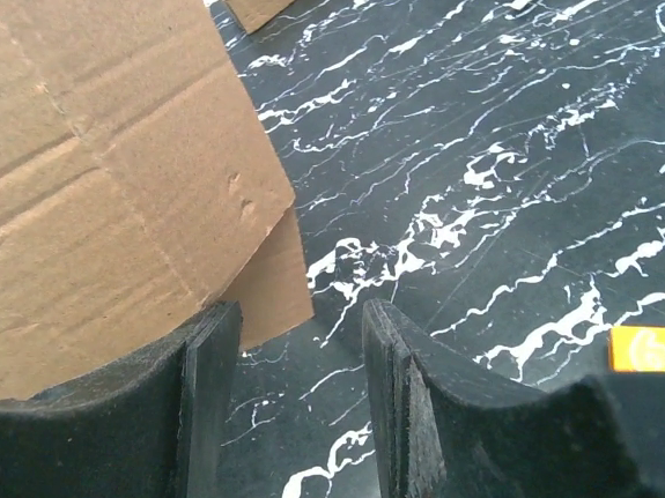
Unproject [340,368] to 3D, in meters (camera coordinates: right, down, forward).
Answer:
(0.006, 0.082, 0.312)

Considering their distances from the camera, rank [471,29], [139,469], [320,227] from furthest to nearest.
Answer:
[471,29] → [320,227] → [139,469]

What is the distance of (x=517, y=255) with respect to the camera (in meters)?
0.301

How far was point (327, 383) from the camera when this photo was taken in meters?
0.310

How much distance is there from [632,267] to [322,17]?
448 mm

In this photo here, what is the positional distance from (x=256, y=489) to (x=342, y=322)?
0.409 ft

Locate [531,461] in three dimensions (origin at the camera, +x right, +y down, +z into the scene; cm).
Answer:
(1.9, 2.1, 4.4)

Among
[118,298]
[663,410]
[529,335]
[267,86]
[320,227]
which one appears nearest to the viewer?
[663,410]

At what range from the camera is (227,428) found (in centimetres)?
32.4

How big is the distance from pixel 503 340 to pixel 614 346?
0.208ft

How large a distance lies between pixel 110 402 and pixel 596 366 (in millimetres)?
261

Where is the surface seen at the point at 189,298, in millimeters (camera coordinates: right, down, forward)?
(-43, 15, 137)

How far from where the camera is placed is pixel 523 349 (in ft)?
0.888

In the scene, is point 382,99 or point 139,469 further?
point 382,99

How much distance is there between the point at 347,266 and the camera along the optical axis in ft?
1.158

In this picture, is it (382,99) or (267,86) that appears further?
(267,86)

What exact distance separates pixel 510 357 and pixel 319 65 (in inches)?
14.70

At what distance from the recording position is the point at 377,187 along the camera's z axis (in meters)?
0.380

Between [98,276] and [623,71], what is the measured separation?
37.9 centimetres

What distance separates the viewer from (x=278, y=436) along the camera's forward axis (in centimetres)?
30.5

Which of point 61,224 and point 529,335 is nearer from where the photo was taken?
point 61,224

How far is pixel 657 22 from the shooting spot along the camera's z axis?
35.0 centimetres

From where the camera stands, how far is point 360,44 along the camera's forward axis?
492mm
